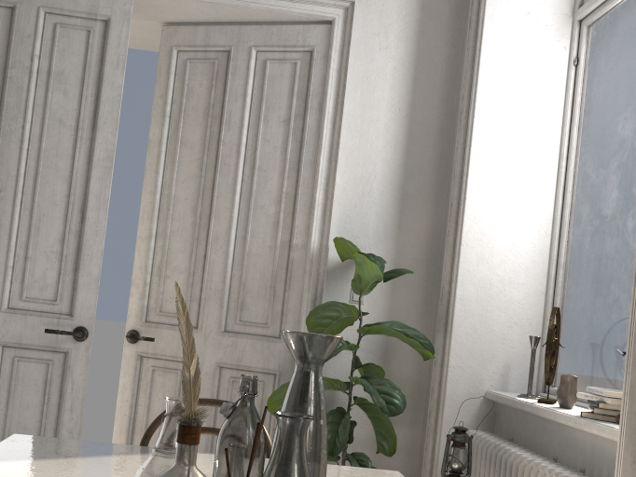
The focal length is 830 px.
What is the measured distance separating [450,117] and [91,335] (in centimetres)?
226

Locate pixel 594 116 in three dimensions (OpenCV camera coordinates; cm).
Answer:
(131, -58, 402)

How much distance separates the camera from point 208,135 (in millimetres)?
4697

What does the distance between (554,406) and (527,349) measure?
2.30ft

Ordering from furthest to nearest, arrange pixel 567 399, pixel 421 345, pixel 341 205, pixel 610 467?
pixel 341 205 > pixel 421 345 > pixel 567 399 > pixel 610 467

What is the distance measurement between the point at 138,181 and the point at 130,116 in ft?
11.4

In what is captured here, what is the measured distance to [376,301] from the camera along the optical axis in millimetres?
4445

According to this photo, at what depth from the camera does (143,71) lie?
142 feet

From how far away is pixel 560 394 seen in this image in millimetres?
3415

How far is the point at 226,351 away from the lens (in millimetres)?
4491

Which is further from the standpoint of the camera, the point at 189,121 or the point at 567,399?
the point at 189,121

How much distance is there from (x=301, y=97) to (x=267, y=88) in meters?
0.21

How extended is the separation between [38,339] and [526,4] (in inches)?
119

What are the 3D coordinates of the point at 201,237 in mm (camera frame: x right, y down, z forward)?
(-654, -7, 4642)

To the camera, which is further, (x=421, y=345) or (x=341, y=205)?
(x=341, y=205)

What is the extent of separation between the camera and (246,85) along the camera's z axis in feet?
15.3

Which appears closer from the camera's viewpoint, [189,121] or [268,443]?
[268,443]

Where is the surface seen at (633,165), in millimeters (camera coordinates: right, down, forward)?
(1330, -306, 3558)

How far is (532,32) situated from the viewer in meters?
4.29

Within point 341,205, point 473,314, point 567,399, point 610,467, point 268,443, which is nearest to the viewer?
point 268,443

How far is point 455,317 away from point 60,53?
248cm

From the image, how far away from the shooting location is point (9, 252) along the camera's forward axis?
4.25 m

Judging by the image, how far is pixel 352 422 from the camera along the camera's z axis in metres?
4.12
